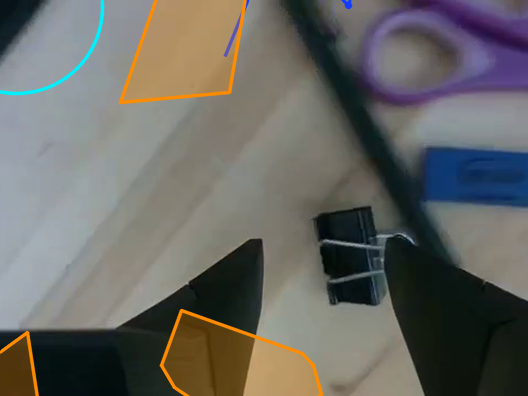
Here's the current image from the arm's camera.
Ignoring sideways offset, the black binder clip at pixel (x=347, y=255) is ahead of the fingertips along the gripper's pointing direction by 0.016 m.
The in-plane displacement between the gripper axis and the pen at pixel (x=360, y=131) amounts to 0.011 m to the right and 0.033 m up.
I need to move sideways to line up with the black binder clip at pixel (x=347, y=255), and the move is 0.007 m to the right.
